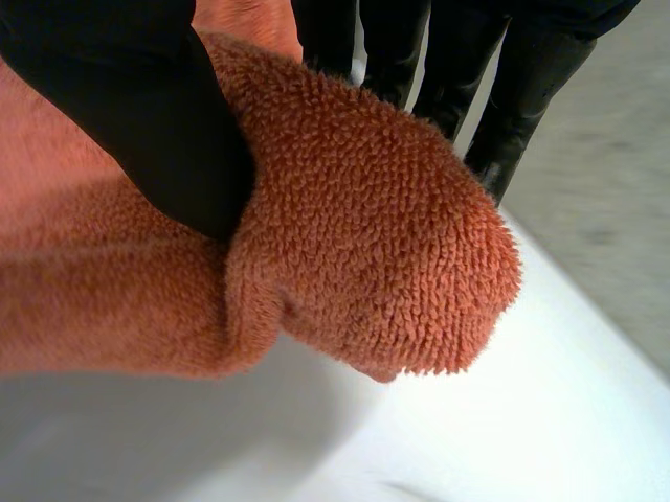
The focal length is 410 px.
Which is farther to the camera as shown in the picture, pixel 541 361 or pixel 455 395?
pixel 541 361

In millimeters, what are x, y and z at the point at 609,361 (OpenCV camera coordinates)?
(312, 128, 458)

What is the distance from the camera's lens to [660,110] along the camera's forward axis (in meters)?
0.509

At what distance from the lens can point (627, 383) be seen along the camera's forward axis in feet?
1.461

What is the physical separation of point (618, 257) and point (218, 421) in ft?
1.928

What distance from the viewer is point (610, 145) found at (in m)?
0.544

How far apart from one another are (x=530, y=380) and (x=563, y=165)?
38.3cm

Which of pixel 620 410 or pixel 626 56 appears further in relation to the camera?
pixel 626 56

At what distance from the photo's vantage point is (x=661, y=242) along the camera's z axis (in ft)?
1.730

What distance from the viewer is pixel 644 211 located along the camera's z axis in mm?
532

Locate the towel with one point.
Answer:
[356, 241]

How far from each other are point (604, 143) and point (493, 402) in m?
0.448

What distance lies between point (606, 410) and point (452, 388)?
8.20 inches

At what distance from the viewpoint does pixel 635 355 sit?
1.767 feet

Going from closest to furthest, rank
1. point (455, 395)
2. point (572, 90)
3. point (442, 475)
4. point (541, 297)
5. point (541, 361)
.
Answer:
point (442, 475)
point (455, 395)
point (541, 361)
point (541, 297)
point (572, 90)

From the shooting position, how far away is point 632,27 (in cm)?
51.2

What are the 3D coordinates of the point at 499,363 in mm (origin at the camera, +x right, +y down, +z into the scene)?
(127, 87, 310)

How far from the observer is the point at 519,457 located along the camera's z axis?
9.84 inches
